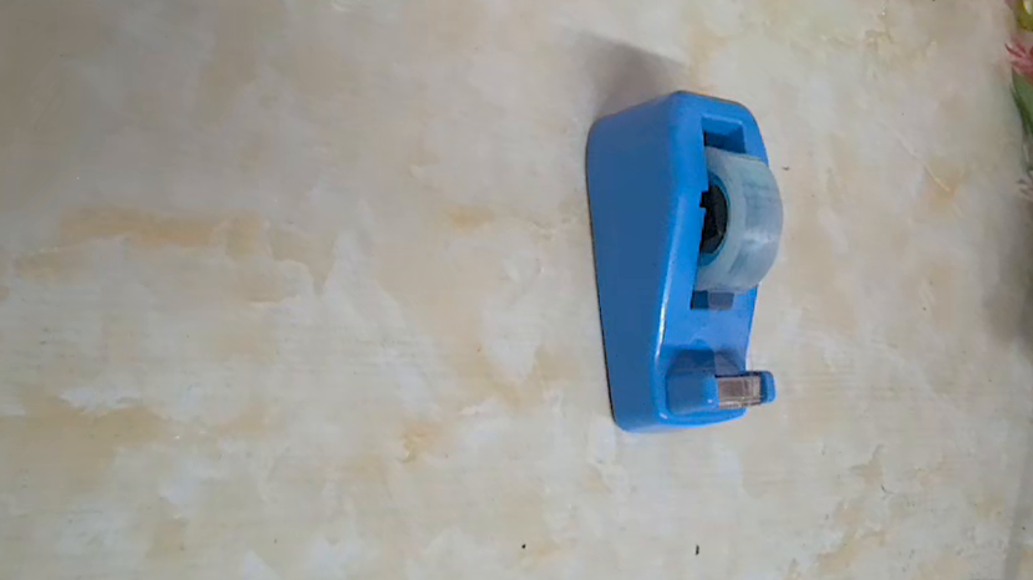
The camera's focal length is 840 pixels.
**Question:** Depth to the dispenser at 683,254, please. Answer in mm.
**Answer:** Maybe 307 mm.

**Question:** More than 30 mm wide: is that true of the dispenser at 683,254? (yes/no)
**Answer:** yes

